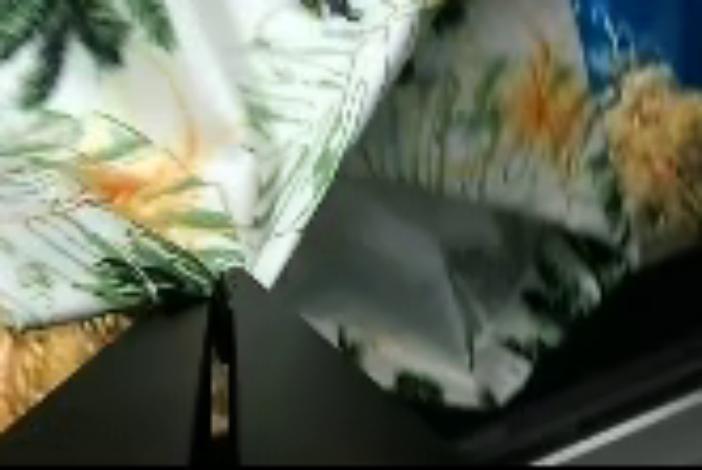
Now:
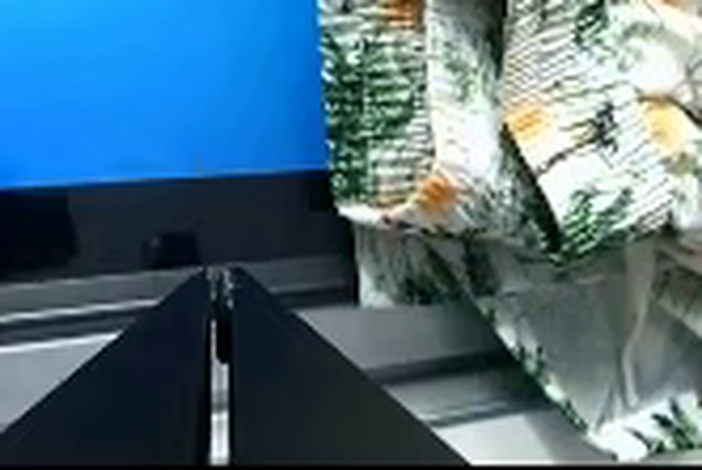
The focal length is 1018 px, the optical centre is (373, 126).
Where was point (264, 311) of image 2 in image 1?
on the gripper
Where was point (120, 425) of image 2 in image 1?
on the gripper
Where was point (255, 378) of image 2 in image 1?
on the gripper
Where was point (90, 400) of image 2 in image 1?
on the gripper
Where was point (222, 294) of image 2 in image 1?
on the gripper
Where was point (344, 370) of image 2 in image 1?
on the gripper
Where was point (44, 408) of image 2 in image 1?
on the gripper
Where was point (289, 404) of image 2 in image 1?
on the gripper
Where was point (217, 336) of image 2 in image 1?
on the gripper
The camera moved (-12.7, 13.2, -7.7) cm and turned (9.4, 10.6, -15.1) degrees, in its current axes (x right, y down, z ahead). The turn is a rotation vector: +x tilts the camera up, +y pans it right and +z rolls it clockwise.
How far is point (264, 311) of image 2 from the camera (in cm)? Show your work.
Same point in image 1: it moves with the camera, so can't triangulate
Depth ≈ 14.1 cm
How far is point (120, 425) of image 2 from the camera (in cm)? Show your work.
Same point in image 1: it moves with the camera, so can't triangulate
Depth ≈ 10.6 cm
